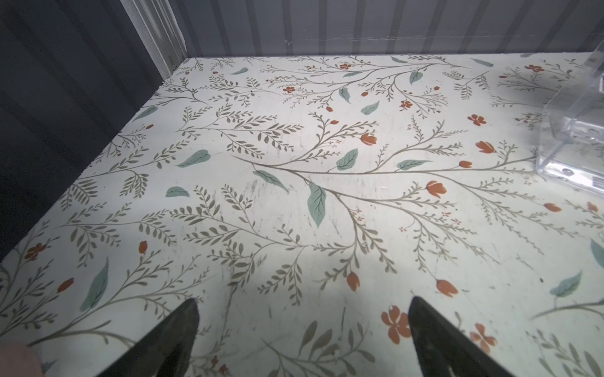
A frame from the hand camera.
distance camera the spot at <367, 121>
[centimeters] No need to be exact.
Approx. 23 cm
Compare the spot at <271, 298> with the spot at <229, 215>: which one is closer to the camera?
The spot at <271, 298>
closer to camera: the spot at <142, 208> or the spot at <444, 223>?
The spot at <444, 223>
